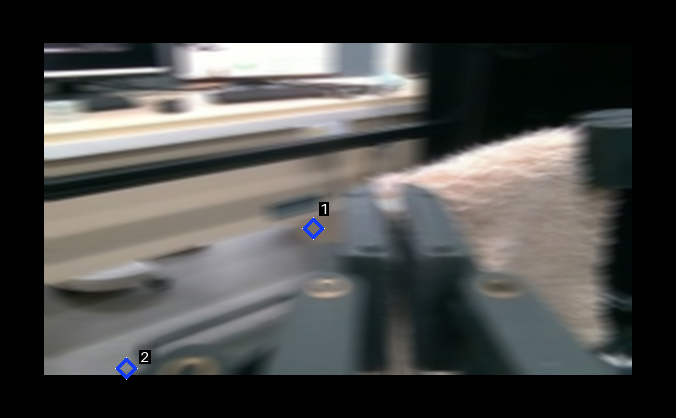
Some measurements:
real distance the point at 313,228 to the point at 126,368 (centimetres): 97
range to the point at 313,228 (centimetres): 204
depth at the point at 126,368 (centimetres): 133
